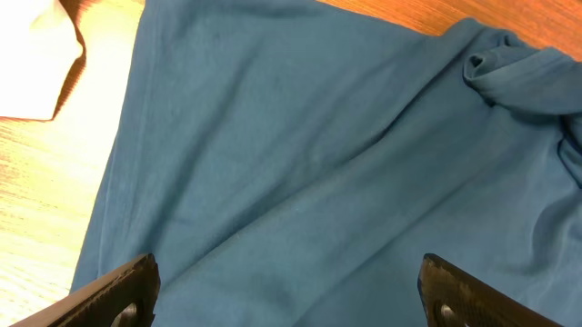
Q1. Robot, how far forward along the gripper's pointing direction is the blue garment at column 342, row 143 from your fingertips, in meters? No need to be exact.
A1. approx. 0.20 m

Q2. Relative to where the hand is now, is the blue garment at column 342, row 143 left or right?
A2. right

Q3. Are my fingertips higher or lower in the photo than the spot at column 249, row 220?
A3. lower

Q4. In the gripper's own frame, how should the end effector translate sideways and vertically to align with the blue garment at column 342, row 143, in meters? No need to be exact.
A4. 0.05 m right / 0.04 m down

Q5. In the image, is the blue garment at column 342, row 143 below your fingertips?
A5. no

